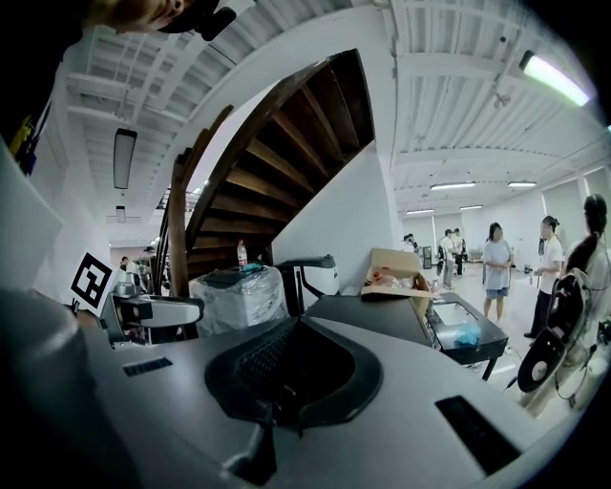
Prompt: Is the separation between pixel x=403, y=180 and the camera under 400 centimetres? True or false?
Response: true

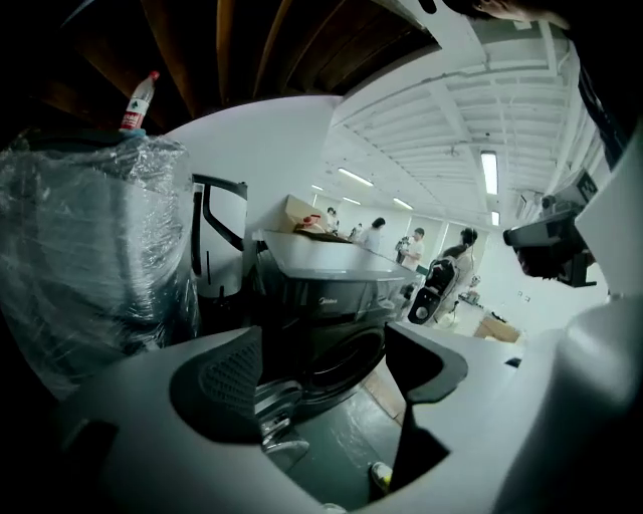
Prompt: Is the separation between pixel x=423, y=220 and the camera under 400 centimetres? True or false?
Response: false

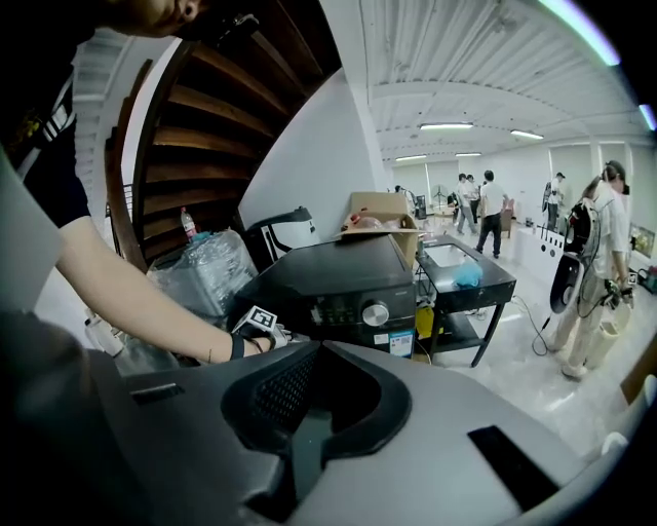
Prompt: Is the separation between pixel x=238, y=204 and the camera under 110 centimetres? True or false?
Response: false

